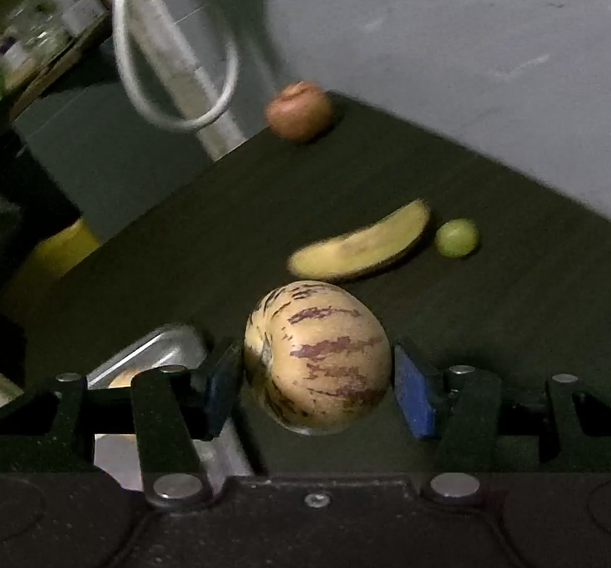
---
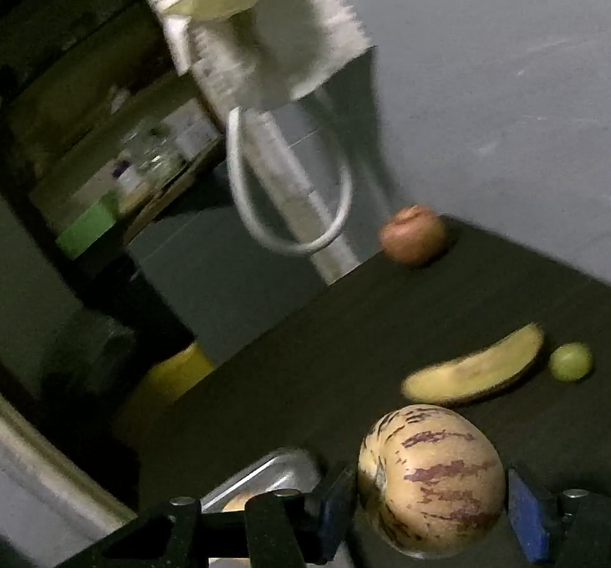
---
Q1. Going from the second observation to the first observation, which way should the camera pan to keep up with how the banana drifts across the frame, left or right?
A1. left

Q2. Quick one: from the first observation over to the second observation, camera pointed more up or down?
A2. up

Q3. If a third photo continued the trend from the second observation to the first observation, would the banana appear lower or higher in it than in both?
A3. higher

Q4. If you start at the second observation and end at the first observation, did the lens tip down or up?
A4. down

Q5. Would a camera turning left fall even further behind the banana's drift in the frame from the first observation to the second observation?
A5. yes

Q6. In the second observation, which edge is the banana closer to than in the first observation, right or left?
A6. right

